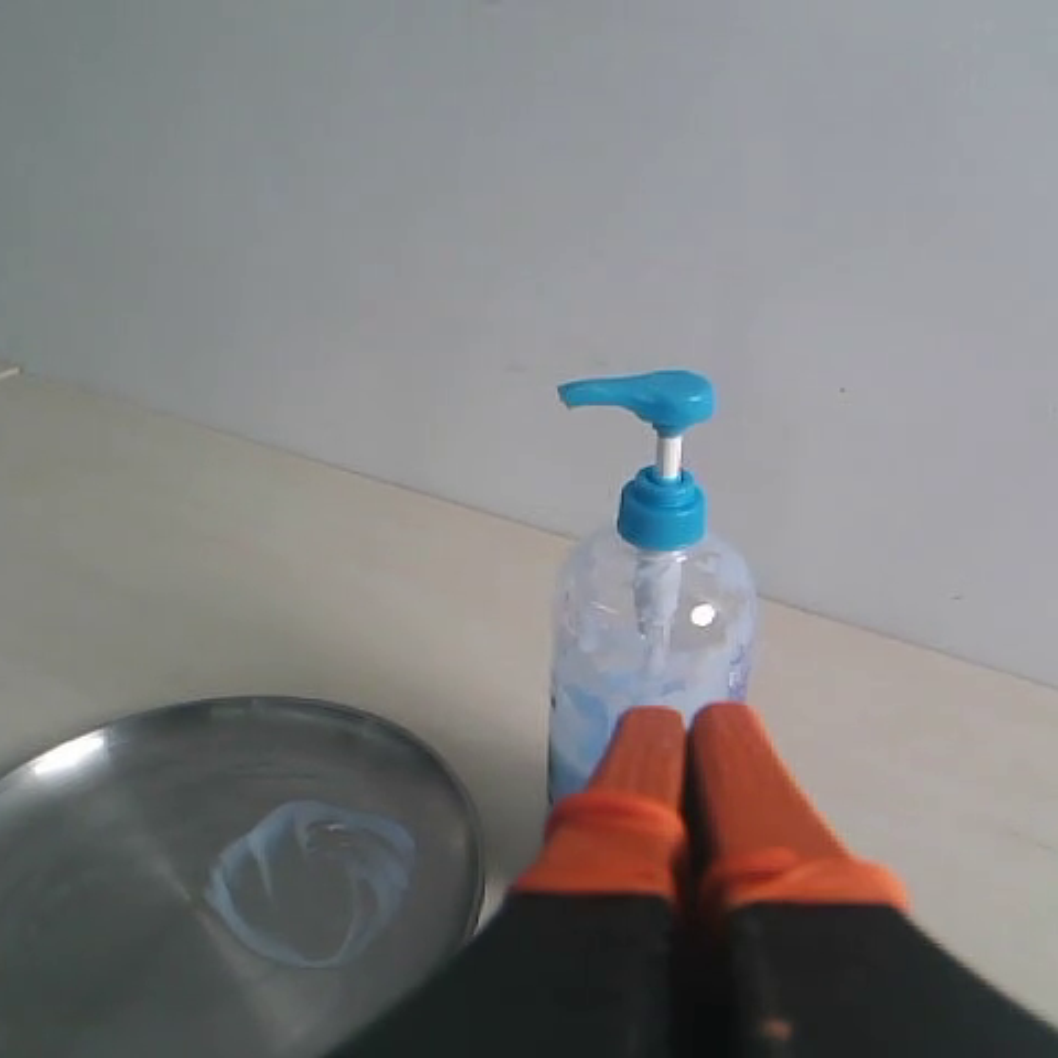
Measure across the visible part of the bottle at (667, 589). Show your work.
True size ≈ 8.2 cm
Opposite edges: (560, 586), (754, 593)
Apparent size = sqrt((754 - 560)^2 + (593 - 586)^2) = 194 px
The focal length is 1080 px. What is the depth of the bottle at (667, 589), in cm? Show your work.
Distance = focal length * true size / apparent size = 1080 * 8.2 / 194 = 45.6 cm
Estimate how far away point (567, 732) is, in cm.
46.3
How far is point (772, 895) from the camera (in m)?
0.08
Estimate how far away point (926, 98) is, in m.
0.58
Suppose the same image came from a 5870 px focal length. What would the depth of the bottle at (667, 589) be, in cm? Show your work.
Distance = focal length * true size / apparent size = 5870 * 8.2 / 194 = 248.1 cm
